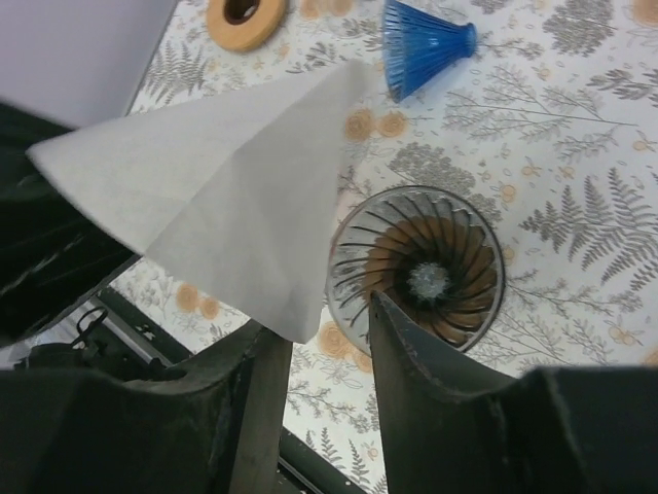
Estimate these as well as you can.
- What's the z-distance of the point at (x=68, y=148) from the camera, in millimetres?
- about 100 millimetres
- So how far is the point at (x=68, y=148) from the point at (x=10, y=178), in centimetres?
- about 1.4 centimetres
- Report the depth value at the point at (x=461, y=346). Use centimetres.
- about 22.9 centimetres
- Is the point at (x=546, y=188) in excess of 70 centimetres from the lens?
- no
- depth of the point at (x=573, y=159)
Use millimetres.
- about 360 millimetres
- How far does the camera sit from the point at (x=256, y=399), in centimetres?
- about 8.6 centimetres
